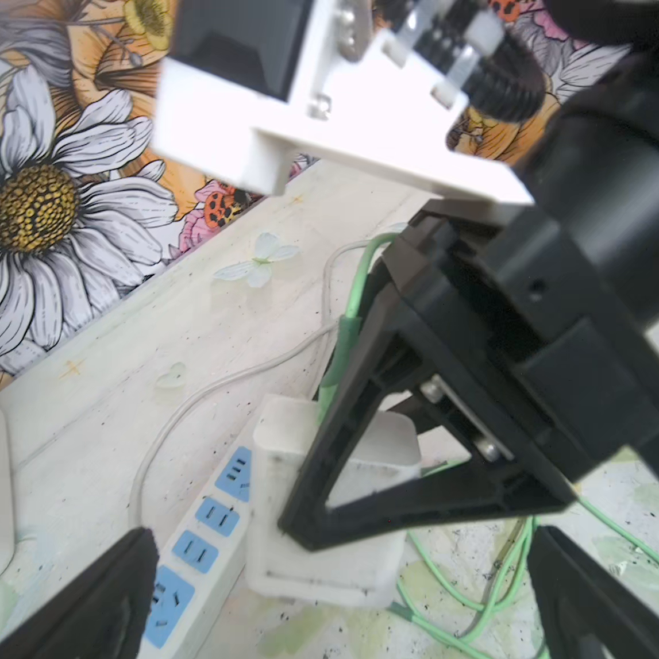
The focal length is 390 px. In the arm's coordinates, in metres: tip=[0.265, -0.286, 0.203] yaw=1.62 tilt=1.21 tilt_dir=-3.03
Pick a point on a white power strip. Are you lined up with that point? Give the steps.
White power strip: at (199, 568)
Going straight down, the gripper lands at: (398, 648)
Gap right in the image: about -0.130 m
Gap up in the image: about 0.040 m
Image right, in the arm's axes = (cos(yaw), sin(yaw)) = (cos(1.62), sin(1.62)) = (-0.049, 0.999)
Image up, in the arm's axes = (-sin(yaw), cos(yaw)) = (-0.999, -0.049)
Move = gap right * image right + gap up * image up = -0.130 * (-0.049, 0.999) + 0.040 * (-0.999, -0.049) = (-0.034, -0.132) m
New position = tip + move = (0.265, -0.286) + (-0.034, -0.132) = (0.231, -0.418) m
Length of the move = sqrt((-0.034)^2 + (-0.132)^2) = 0.136 m
Lined up (within 0.02 m)? 0.136 >= 0.02, so no
